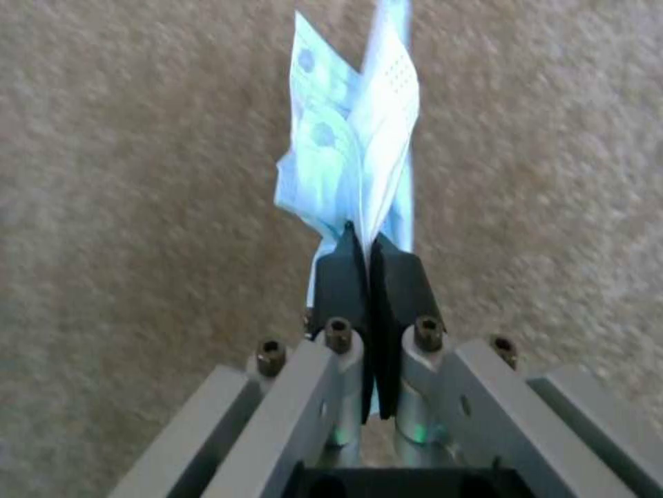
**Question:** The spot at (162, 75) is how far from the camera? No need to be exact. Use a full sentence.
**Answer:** Relative to the camera, the spot at (162, 75) sits at a depth of 16 centimeters.

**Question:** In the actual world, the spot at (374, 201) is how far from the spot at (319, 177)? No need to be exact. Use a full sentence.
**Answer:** The segment joining the spot at (374, 201) and the spot at (319, 177) has a length of 3 centimeters.

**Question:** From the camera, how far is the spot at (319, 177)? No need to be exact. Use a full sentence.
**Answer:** From where the picture was taken, the spot at (319, 177) is about 15 centimeters away.

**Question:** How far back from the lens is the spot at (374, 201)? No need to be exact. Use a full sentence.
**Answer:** The spot at (374, 201) sits 13 centimeters from the camera.

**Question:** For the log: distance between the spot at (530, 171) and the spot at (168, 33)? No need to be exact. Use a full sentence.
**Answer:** From the spot at (530, 171) to the spot at (168, 33) it is 18 centimeters.

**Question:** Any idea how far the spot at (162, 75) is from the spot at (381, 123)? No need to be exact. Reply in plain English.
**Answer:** Straight-line distance, the spot at (162, 75) to the spot at (381, 123): 11 centimeters.

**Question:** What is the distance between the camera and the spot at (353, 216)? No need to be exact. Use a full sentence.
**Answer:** The spot at (353, 216) appears at a camera distance of 14 centimeters.

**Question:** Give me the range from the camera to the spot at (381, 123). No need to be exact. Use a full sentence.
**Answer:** Seen from the camera, the spot at (381, 123) lies at a depth of 14 centimeters.

